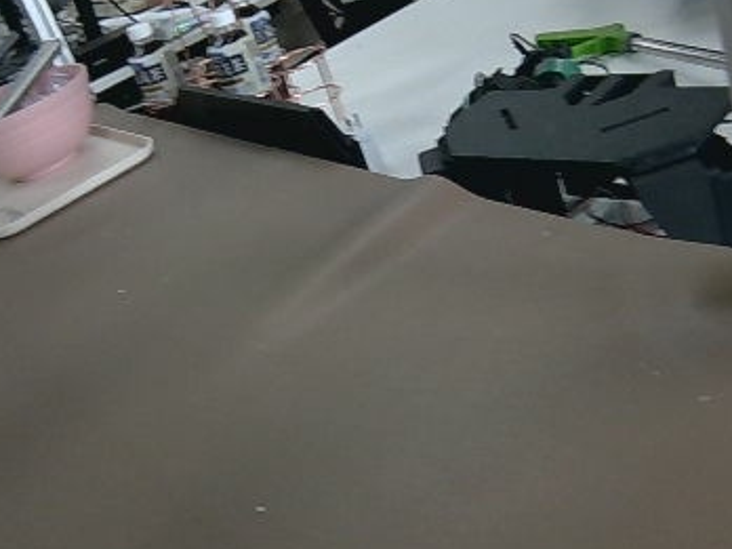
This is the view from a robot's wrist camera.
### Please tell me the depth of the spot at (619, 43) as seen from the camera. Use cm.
118.8 cm.

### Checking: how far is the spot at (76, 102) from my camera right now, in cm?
121.9 cm.

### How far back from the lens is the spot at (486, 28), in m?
1.476 m.

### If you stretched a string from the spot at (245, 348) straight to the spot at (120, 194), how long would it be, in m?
0.445 m.

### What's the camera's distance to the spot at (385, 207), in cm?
81.4 cm.

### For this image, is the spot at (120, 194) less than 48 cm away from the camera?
No.

